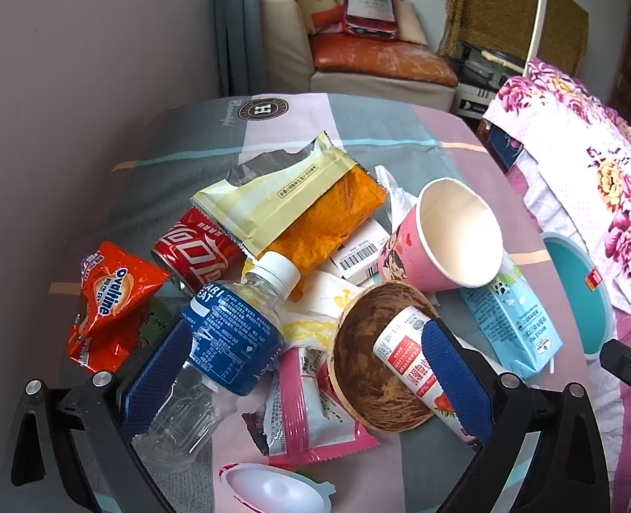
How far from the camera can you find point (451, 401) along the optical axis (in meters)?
0.08

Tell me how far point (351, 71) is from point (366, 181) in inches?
37.82

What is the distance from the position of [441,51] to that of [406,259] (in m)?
1.78

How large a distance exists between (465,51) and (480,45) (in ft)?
0.65

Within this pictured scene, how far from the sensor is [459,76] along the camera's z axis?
4.194 ft

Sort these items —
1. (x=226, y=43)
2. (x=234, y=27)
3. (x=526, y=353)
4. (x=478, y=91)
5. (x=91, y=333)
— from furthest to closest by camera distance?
(x=478, y=91) > (x=226, y=43) > (x=234, y=27) > (x=526, y=353) > (x=91, y=333)

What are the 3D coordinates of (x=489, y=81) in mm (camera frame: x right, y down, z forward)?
(1051, -1018, 1188)

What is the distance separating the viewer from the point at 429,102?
102.7cm

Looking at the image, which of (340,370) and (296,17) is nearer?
(340,370)

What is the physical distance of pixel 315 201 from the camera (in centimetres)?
21.3

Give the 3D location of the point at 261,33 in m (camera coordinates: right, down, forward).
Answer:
(-0.187, -0.793, 0.758)

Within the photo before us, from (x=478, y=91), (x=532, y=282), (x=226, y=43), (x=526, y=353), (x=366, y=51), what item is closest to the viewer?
(x=526, y=353)

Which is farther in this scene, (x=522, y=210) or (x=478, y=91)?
(x=478, y=91)

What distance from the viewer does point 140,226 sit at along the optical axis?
26.5 centimetres

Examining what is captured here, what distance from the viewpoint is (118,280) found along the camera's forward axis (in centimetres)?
14.2

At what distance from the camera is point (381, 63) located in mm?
915

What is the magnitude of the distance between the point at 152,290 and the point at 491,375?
0.17 meters

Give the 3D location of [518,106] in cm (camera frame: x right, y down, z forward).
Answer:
(59.8, -42.4, 57.1)

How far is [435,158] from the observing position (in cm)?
34.9

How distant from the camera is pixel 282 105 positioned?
0.42 m

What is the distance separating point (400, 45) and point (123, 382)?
4.908 feet

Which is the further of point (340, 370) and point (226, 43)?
point (226, 43)

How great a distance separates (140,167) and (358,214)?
30.9 cm
